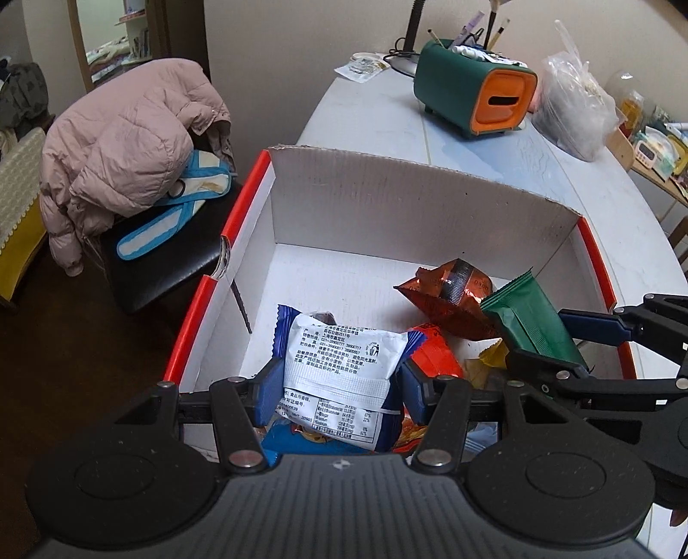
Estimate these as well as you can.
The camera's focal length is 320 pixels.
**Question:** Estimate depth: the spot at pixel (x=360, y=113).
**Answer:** about 48 centimetres

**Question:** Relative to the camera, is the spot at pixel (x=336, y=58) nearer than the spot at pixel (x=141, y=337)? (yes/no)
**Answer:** yes

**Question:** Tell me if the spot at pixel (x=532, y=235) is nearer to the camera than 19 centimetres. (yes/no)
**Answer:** no

